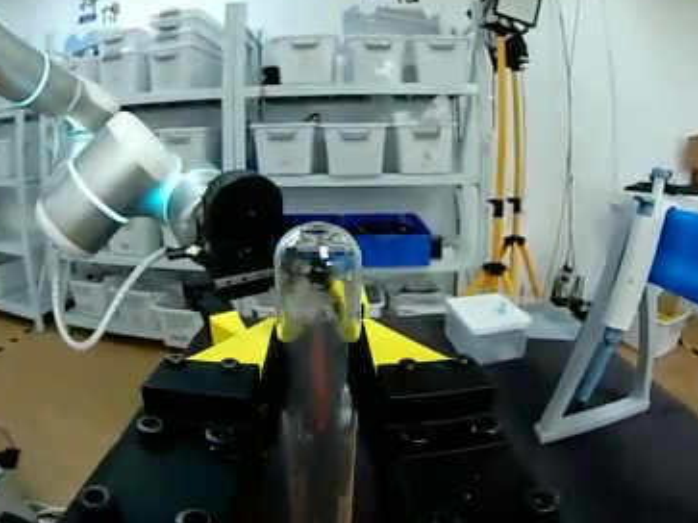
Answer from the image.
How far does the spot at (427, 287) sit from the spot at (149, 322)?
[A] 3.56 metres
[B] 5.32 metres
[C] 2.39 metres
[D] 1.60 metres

[D]

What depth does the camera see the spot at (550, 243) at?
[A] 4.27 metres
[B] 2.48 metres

[B]

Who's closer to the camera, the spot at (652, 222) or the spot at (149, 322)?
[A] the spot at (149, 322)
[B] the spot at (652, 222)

[B]

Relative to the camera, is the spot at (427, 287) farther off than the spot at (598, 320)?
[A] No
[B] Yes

[B]

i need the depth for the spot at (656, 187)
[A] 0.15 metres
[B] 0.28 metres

[B]

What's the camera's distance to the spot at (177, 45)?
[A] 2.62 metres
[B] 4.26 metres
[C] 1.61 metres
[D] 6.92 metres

[C]

